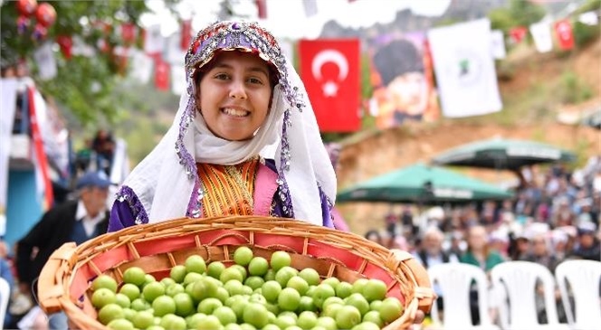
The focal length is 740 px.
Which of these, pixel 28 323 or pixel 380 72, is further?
pixel 380 72

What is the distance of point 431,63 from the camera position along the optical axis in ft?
32.7

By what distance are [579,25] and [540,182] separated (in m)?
16.5

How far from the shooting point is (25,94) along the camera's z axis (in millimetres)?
8227

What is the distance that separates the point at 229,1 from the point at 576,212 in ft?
28.1

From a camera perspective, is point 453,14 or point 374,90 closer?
point 374,90

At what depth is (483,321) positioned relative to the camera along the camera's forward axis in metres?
5.50

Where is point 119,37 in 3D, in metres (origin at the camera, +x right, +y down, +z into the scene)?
(-2.80, -1.97, 11.41)

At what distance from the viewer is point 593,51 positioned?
35156mm

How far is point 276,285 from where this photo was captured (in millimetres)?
1686

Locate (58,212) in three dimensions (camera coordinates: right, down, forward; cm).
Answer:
(-160, 32, 488)

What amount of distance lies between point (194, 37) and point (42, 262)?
125 inches

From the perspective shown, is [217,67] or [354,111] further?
[354,111]

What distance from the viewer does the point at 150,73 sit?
11.8 meters

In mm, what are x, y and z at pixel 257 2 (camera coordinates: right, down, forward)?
(-465, -1761, 8000)

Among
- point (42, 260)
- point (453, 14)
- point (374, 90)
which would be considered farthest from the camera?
point (453, 14)

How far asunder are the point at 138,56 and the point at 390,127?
63.9 ft

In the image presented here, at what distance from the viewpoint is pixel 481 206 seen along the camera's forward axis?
62.0 ft

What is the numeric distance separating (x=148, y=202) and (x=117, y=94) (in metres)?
15.7

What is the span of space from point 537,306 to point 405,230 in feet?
30.2

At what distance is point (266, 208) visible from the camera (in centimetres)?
210

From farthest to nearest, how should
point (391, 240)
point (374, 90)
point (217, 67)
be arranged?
point (374, 90) → point (391, 240) → point (217, 67)

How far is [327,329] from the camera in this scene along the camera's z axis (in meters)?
1.48
